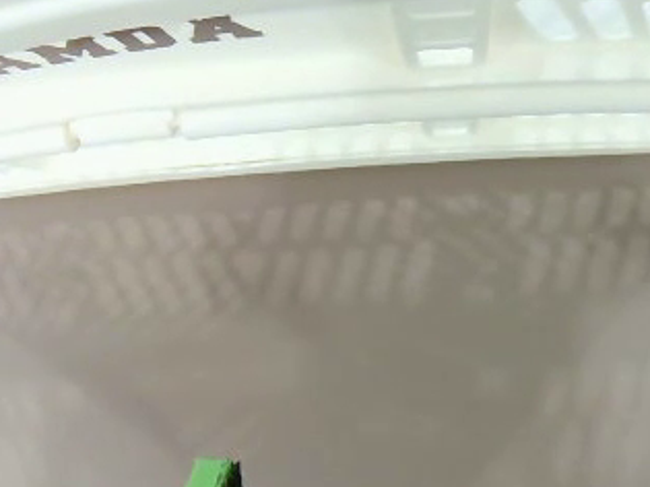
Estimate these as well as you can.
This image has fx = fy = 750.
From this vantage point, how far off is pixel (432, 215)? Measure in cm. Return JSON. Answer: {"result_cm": 24.6}
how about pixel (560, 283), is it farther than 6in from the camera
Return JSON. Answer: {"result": true}
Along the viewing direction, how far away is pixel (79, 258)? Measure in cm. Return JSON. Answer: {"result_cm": 26.9}
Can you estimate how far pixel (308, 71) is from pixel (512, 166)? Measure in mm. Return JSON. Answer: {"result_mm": 111}
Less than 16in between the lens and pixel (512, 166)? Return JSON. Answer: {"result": true}
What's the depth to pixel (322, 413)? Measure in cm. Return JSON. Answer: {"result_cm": 25.0}
